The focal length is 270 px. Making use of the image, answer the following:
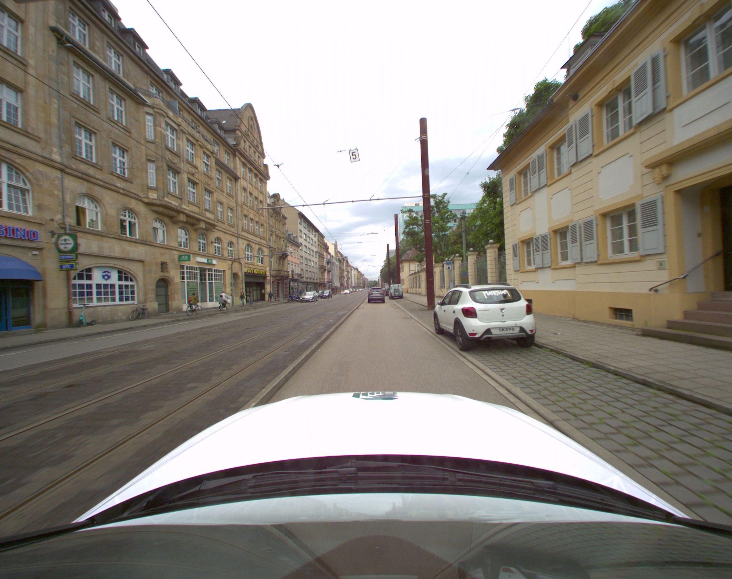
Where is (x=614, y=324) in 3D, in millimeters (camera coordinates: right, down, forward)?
(6778, 1020, 7625)

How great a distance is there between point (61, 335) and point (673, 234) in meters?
21.9

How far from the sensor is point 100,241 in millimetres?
16454

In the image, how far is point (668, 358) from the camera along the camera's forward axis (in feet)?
15.1

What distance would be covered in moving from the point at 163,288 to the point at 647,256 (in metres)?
27.6

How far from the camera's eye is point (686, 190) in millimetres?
6145

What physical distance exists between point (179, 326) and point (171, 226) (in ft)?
42.2

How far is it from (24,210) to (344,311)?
17.3 meters

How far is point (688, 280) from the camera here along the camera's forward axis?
20.4ft

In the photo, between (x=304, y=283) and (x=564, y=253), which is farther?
(x=304, y=283)

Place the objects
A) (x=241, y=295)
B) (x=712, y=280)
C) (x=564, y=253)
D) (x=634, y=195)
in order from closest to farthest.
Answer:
(x=712, y=280) < (x=634, y=195) < (x=564, y=253) < (x=241, y=295)

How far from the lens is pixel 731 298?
5659 mm

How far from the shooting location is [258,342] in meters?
7.72

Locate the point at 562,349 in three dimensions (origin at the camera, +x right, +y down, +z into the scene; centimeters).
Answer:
(405, 128, 579)

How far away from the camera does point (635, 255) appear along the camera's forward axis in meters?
7.06

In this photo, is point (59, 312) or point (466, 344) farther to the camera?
point (59, 312)

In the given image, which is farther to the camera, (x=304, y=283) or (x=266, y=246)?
(x=304, y=283)

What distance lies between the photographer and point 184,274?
26618 mm

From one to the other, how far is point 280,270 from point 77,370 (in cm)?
4050

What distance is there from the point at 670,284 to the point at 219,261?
32265mm

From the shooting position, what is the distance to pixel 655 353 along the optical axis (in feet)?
16.2

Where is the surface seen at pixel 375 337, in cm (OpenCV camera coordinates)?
(15, 155, 866)

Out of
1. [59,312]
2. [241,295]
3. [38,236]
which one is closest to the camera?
[38,236]
